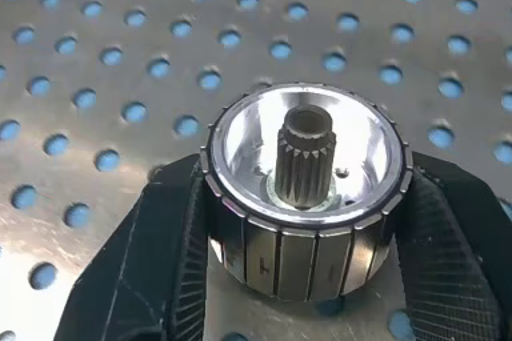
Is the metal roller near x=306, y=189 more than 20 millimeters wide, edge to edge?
Yep
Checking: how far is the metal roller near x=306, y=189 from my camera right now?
9.0 centimeters
